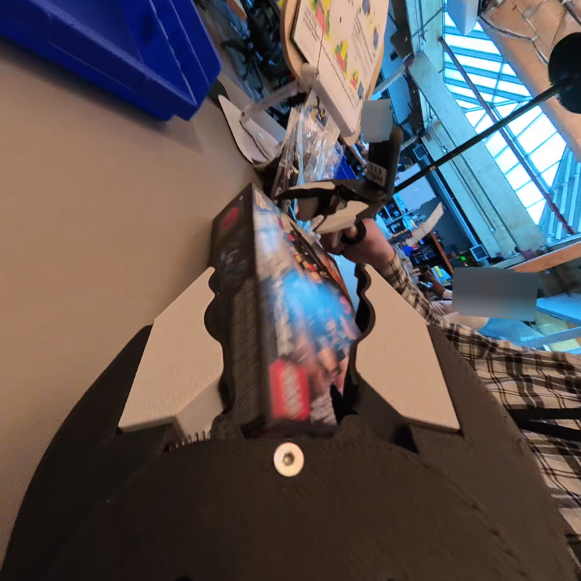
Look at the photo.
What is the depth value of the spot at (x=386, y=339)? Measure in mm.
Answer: 83 millimetres
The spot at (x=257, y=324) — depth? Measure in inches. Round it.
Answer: 7 inches
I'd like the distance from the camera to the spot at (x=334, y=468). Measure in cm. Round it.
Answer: 5 centimetres
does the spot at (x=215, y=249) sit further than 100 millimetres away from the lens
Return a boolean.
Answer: True
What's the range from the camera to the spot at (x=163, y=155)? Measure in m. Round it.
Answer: 0.29 metres
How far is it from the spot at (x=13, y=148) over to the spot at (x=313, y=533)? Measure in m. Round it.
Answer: 0.28 metres
